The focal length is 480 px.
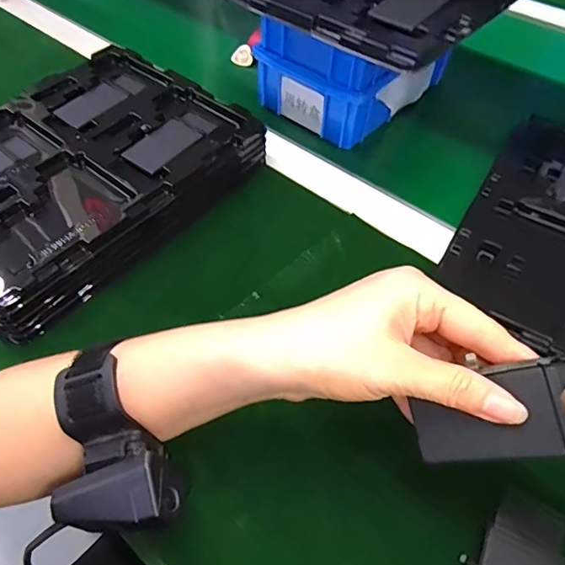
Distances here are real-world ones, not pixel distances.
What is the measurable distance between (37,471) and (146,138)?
11.12 inches

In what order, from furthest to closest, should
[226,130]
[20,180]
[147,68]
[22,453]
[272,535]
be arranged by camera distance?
[147,68] > [226,130] > [20,180] > [272,535] > [22,453]

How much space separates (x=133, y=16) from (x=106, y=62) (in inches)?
21.69

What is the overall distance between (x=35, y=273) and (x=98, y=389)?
13.5 centimetres

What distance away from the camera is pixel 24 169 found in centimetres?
38.2

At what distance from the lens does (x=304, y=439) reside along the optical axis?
301mm

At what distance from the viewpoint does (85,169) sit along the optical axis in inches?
15.98

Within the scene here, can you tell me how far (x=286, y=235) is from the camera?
40.1 cm

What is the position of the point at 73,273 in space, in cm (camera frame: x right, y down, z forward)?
(-15.3, -0.6, 33.8)

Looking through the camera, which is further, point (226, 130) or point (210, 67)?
point (210, 67)

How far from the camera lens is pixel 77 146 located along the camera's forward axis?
0.410 m

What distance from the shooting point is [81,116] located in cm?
42.6

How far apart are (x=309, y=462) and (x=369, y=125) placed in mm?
348

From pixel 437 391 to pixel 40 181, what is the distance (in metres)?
0.339

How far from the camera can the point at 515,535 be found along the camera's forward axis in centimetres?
27.3

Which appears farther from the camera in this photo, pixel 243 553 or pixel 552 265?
pixel 552 265

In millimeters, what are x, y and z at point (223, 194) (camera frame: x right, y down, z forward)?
(-55, -78, 433)

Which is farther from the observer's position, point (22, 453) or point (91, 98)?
point (91, 98)

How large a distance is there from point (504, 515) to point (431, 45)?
1.006 ft

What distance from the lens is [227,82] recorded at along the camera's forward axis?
1092 mm

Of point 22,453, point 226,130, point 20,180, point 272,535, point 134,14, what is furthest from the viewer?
point 134,14

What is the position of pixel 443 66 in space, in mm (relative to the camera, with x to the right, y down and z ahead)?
(174, -238, 560)

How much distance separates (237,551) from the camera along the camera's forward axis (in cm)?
26.8
